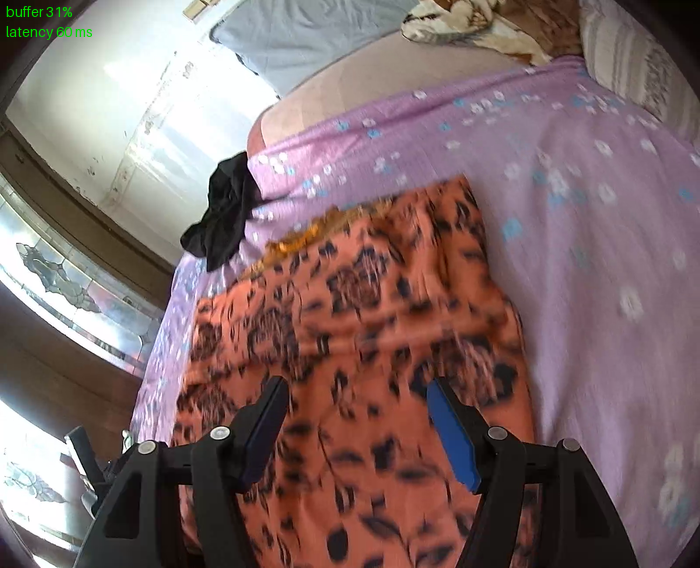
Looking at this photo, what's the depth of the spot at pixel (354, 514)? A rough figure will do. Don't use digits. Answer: One hundred forty-nine millimetres
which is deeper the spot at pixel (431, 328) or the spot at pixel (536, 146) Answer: The spot at pixel (536, 146)
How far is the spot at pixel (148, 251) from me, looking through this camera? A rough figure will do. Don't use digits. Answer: One thousand twenty-three millimetres
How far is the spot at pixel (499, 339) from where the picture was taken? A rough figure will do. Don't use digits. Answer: One hundred sixty millimetres
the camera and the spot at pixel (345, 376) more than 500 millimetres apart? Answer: No
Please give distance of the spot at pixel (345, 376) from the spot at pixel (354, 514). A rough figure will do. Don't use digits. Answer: One hundred sixteen millimetres
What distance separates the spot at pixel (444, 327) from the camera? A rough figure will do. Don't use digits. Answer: One hundred eighty-five millimetres
